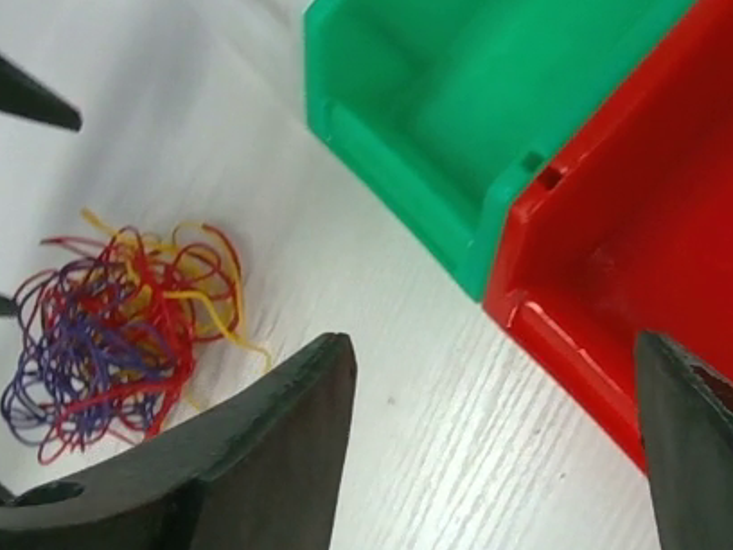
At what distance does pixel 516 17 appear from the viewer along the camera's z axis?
352 millimetres

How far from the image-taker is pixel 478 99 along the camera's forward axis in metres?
0.355

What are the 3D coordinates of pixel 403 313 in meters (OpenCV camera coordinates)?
(0.018, 0.018, 0.361)

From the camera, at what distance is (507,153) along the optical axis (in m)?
0.344

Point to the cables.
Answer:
(115, 335)

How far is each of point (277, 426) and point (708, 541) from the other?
0.056 metres

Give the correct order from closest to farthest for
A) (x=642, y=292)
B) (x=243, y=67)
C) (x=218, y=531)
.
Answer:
(x=218, y=531)
(x=642, y=292)
(x=243, y=67)

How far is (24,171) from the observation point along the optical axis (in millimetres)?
498

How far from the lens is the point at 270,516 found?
0.100 m

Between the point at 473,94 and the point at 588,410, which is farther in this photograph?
the point at 473,94

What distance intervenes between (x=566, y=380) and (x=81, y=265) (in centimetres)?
24.1

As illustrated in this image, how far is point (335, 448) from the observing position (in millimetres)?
134

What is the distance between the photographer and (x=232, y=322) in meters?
0.400

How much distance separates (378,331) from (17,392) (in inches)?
6.65

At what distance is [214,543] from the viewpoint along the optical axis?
0.082m

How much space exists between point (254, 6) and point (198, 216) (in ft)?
0.367

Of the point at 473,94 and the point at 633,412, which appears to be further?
the point at 473,94

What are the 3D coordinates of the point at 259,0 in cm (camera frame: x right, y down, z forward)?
(-5.5, -14.6, 42.6)
